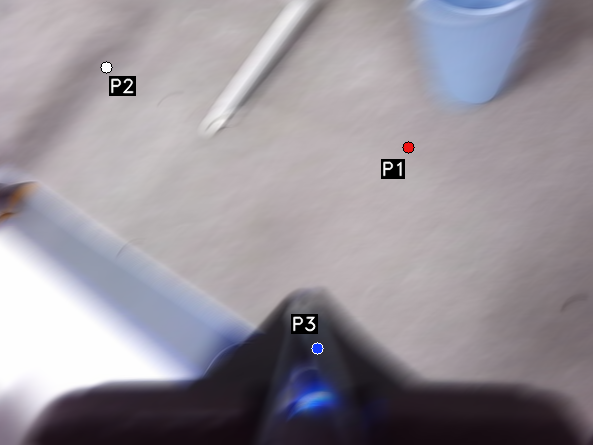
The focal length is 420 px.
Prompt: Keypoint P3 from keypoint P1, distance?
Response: My estimate is 0.262 metres.

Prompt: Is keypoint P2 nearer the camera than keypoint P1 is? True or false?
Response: false

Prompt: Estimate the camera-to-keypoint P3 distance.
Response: That's 0.098 metres.

